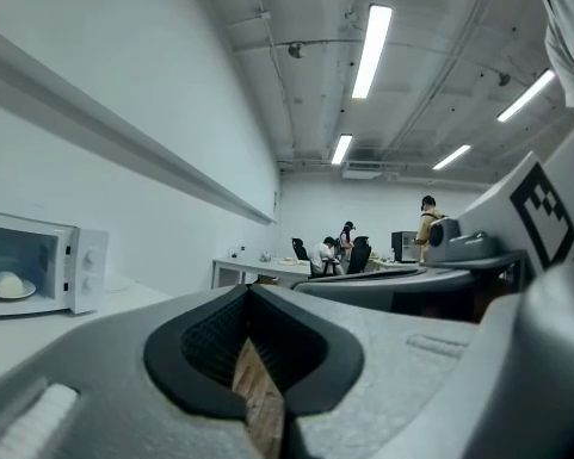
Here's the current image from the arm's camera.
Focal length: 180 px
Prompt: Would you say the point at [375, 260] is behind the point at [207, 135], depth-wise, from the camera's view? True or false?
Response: True

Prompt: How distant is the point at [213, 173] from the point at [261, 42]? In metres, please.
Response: 1.58 meters

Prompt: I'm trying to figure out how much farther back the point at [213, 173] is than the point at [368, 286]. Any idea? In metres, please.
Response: 1.25 meters

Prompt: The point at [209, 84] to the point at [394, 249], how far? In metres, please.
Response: 3.29 meters

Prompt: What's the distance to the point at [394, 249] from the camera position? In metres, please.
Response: 2.84 meters

